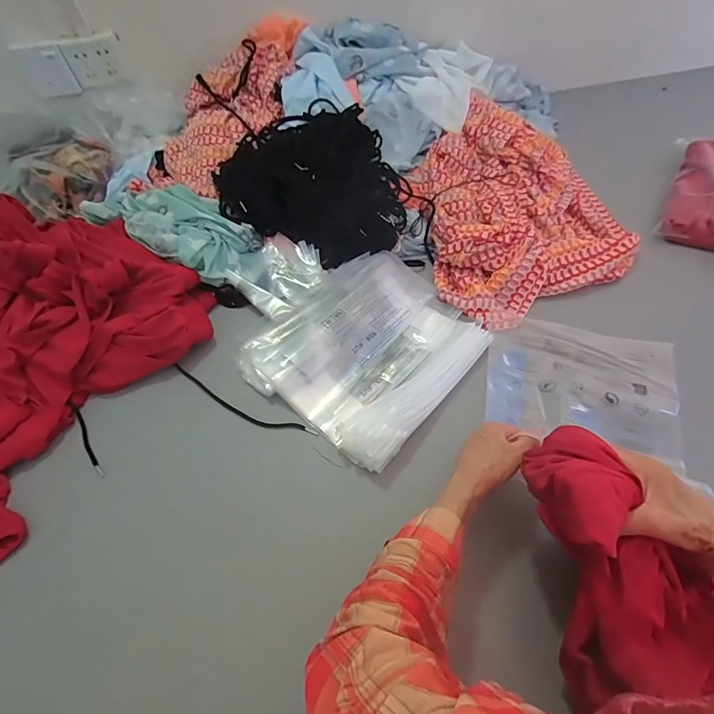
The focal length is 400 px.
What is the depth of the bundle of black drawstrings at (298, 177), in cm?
73.5
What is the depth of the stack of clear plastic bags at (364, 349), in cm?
60.0
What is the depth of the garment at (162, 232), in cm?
72.9
